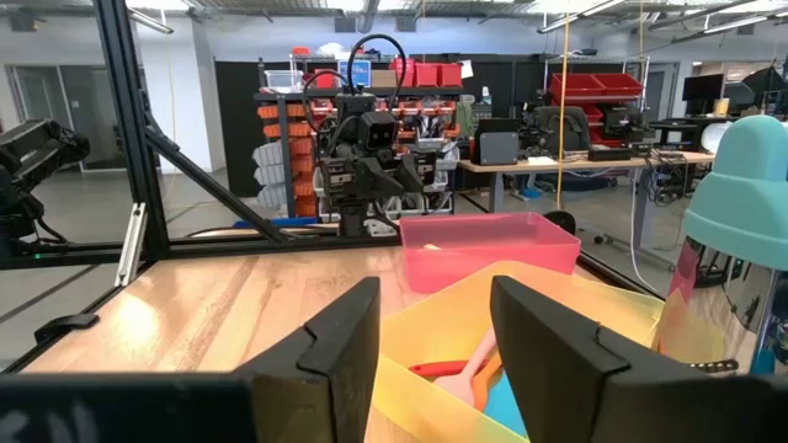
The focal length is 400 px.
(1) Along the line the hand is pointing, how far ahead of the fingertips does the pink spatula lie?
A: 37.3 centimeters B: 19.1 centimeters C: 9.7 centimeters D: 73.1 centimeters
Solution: B: 19.1 centimeters
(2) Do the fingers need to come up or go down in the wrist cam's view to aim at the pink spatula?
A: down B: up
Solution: A: down
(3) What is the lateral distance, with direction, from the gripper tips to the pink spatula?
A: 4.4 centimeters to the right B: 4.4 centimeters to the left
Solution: A: 4.4 centimeters to the right
